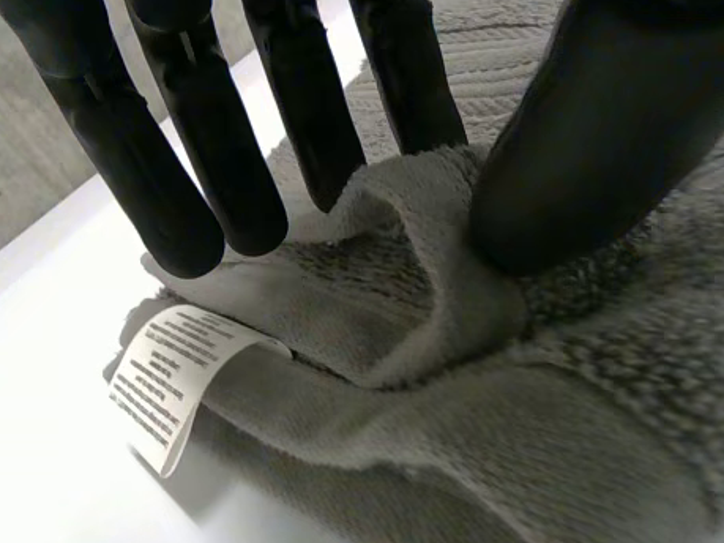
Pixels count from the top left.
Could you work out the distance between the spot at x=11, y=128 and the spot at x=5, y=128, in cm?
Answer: 0.5 cm
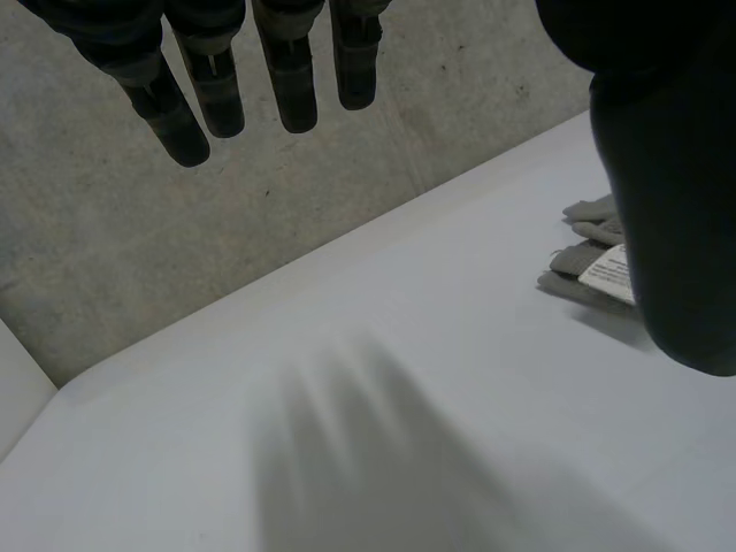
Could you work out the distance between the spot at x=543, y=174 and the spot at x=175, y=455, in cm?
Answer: 43.6 cm
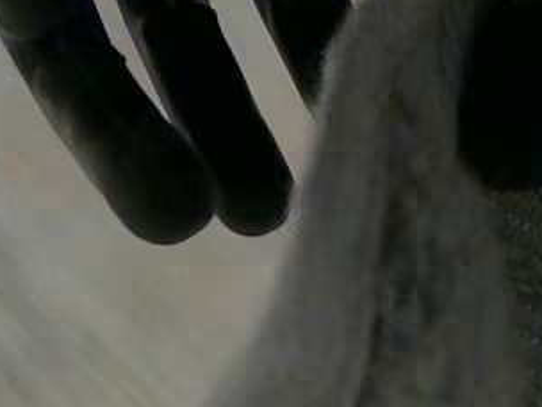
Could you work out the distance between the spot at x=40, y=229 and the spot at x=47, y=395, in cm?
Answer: 13.2 cm
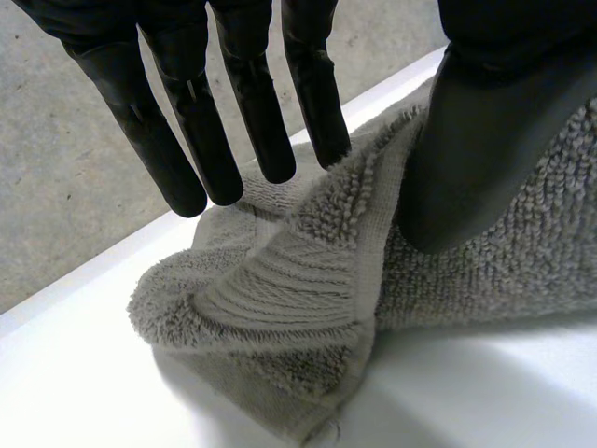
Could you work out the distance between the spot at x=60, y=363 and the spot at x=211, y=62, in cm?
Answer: 53.9 cm
